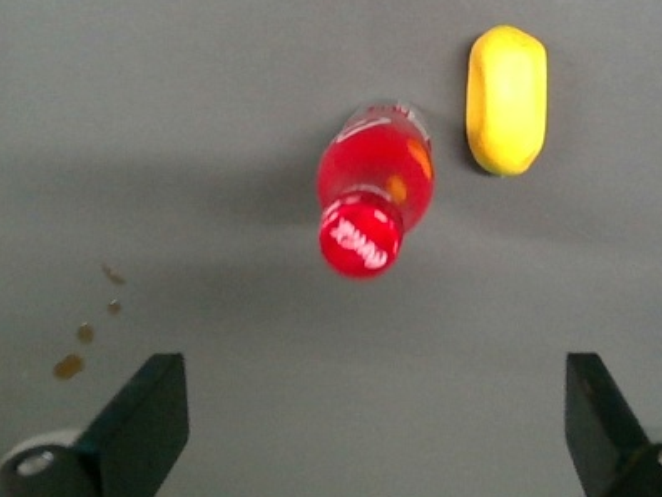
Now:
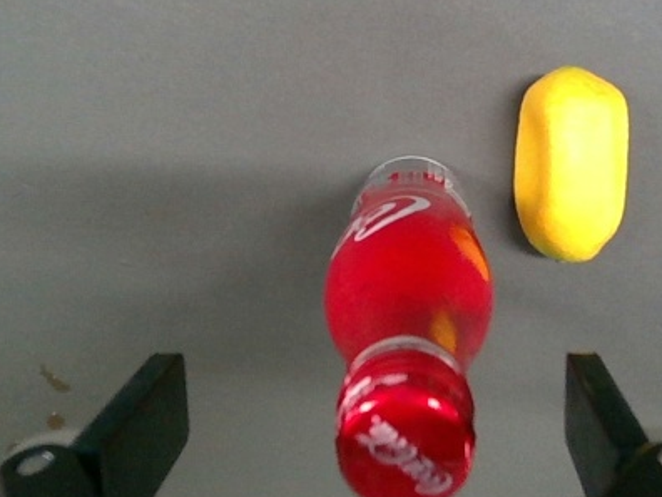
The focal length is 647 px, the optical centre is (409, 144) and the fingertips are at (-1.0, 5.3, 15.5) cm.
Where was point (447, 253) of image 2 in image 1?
[401, 152]
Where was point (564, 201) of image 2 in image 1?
[497, 126]
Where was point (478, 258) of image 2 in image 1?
[424, 159]
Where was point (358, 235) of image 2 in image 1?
[339, 139]
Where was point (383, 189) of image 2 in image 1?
[361, 116]
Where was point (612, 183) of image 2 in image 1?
[534, 113]
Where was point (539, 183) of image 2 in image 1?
[480, 114]
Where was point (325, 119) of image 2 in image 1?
[319, 69]
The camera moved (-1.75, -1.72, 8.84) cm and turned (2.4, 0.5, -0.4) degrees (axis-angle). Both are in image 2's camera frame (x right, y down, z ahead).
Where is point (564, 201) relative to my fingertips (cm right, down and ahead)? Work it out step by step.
In image 1: (497, 126)
Lens distortion: small
Without the rotation = (497, 126) rotated by (-2.4, -0.5, 0.4) degrees = (491, 154)
Disparity in x = 491 − 564 = -73 px
Pixels from centre = 491 − 409 = 82 px
Depth = (focal length × move right − pixels from centre × move ahead) ÷ disparity = (647 × (-1.75) − 82 × 8.84) ÷ (-73) = (-1132.25 − 724.88) ÷ (-73) = -1857.13 ÷ (-73) = 25.4 cm
Right of the camera = (x − centre x) × depth ÷ focal length = (564 − 409) × 25.4 ÷ 647 = 6.1 cm
Down from the camera = (y − centre y) × depth ÷ focal length = (201 − 144) × 25.4 ÷ 647 = 2.2 cm
From the fingertips = (right, down, depth) − fingertips = (6.1, 2.2, 25.4) − (-1.0, 5.3, 15.5) = (7.1, -3.1, 9.9) cm
Would closing now pinch that exact spot? no
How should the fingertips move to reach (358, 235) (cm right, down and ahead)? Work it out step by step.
In image 1: (339, 139)
Lens distortion: small
Without the rotation = (339, 139) rotated by (-2.4, -0.5, 0.4) degrees = (333, 166)
Disparity in y = 166 − 235 = -69 px
Pixels from centre = 166 − 144 = 22 px
Depth = (focal length × move down − pixels from centre × move ahead) ÷ disparity = (647 × (-1.72) − 22 × 8.84) ÷ (-69) = (-1112.84 − 194.48) ÷ (-69) = -1307.32 ÷ (-69) = 18.9 cm
Right of the camera = (x − centre x) × depth ÷ focal length = (358 − 409) × 18.9 ÷ 647 = -1.5 cm
Down from the camera = (y − centre y) × depth ÷ focal length = (235 − 144) × 18.9 ÷ 647 = 2.7 cm
From the fingertips = (right, down, depth) − fingertips = (-1.5, 2.7, 18.9) − (-1.0, 5.3, 15.5) = (-0.5, -2.6, 3.4) cm
Would closing now pinch that exact spot? no
